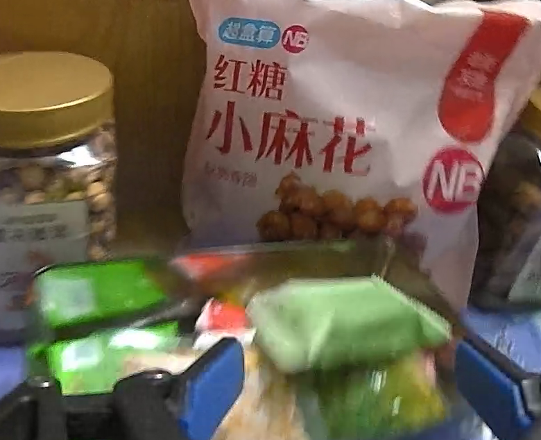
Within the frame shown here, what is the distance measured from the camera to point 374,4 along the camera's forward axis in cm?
27.1

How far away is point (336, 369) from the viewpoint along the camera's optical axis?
21.7 cm

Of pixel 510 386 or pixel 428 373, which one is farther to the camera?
pixel 428 373

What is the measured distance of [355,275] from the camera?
295mm

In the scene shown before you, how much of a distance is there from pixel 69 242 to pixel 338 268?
15.2 cm

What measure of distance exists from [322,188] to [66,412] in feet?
0.750

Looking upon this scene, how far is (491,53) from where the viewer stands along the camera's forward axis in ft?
0.980

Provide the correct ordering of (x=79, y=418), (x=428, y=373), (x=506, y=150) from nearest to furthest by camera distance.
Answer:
(x=79, y=418) < (x=428, y=373) < (x=506, y=150)

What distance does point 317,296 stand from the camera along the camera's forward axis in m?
0.256

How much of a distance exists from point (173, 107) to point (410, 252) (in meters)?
0.183

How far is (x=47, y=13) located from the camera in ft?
0.924

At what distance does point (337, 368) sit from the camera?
21.7cm

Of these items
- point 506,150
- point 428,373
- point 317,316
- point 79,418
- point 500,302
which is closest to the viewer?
point 79,418

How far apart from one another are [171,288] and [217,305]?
2.5cm

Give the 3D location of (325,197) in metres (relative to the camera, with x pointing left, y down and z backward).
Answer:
(-0.032, -0.013, -0.304)

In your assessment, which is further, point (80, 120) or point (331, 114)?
point (331, 114)

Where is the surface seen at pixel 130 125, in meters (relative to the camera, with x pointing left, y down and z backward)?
(0.096, -0.063, -0.338)

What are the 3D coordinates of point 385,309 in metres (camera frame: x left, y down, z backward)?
(-0.058, 0.045, -0.254)

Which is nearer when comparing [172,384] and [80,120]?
[172,384]

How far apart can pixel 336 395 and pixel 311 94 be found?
161mm

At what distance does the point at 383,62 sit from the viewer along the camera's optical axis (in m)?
0.285

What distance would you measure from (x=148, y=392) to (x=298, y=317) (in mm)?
152

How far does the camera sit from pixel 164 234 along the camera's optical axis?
36.8 centimetres
